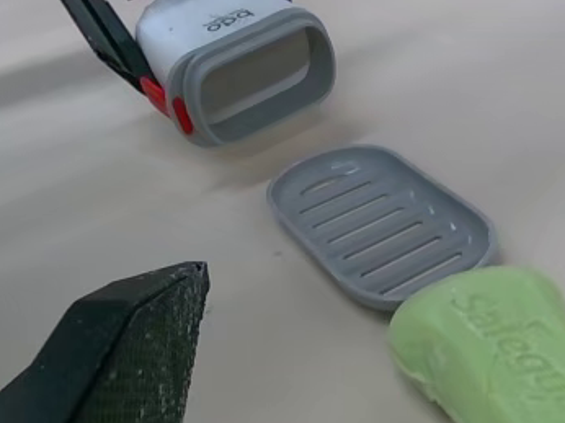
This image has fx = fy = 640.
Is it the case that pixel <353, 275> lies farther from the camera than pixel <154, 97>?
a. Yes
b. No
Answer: b
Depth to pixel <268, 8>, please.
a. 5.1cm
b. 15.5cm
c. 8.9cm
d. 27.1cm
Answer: d
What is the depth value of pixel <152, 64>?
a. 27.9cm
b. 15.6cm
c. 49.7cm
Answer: a
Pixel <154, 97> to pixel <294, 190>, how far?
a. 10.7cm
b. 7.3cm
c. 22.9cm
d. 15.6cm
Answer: b
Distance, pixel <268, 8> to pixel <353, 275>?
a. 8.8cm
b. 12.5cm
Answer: b
